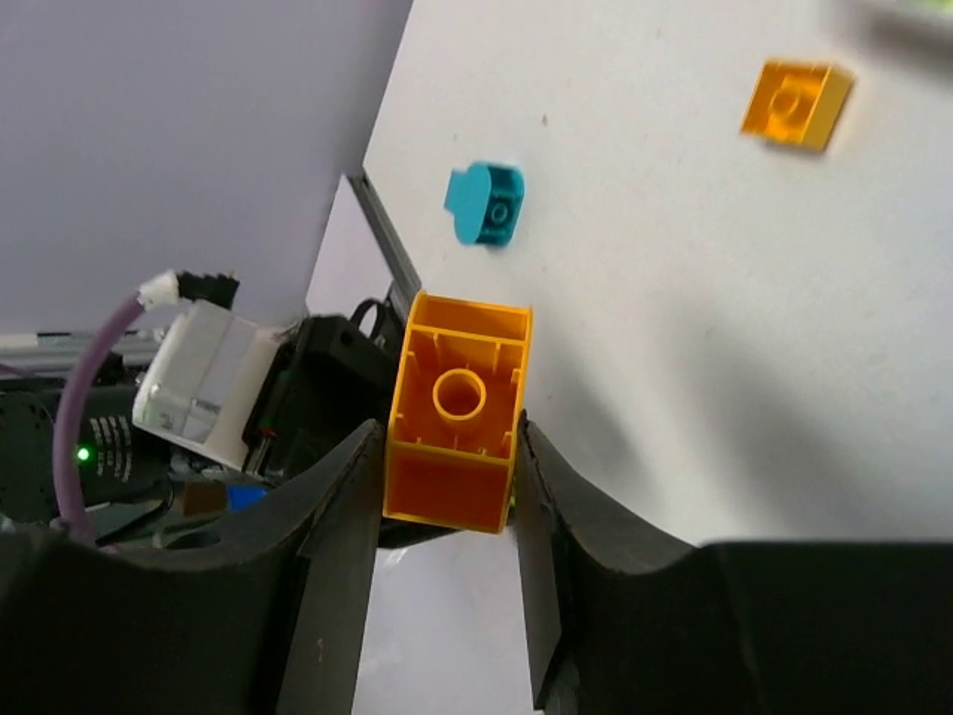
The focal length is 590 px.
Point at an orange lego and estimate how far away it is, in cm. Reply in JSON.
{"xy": [465, 358], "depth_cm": 15.4}
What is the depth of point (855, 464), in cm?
25.7
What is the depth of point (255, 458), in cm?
24.4
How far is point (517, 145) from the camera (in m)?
0.441
